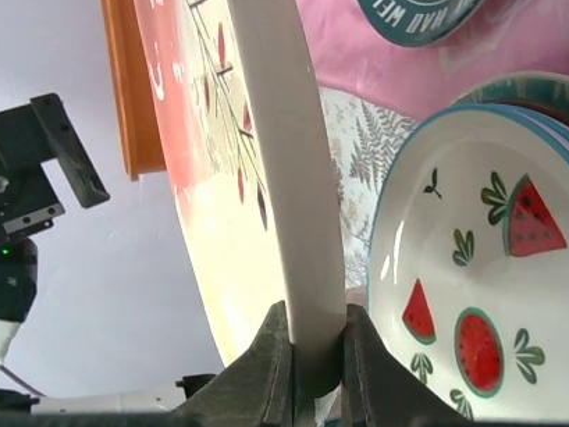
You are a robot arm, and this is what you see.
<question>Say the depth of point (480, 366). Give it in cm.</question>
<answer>~24 centimetres</answer>
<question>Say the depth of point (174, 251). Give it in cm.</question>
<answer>~106 centimetres</answer>
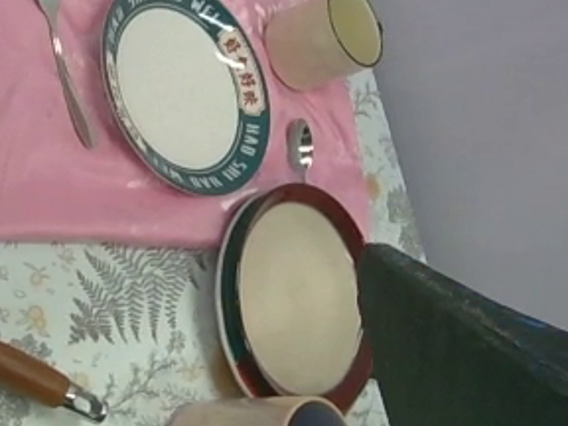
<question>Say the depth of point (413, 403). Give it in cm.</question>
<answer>~13 centimetres</answer>
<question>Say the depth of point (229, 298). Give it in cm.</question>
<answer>~63 centimetres</answer>
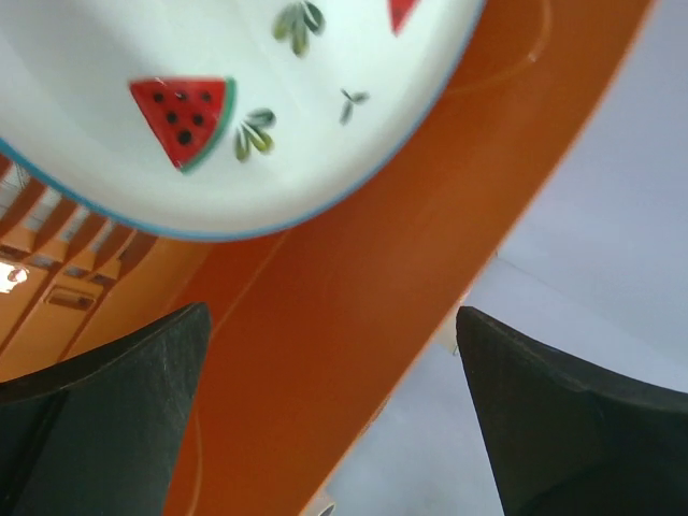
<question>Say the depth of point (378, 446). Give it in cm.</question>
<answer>~99 centimetres</answer>
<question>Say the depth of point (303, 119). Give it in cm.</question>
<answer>~18 centimetres</answer>
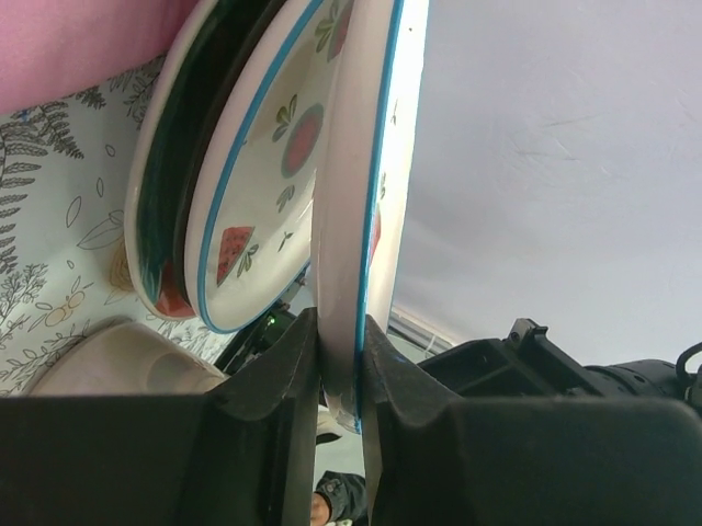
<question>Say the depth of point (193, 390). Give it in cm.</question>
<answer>~20 centimetres</answer>
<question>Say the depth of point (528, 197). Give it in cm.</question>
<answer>~56 centimetres</answer>
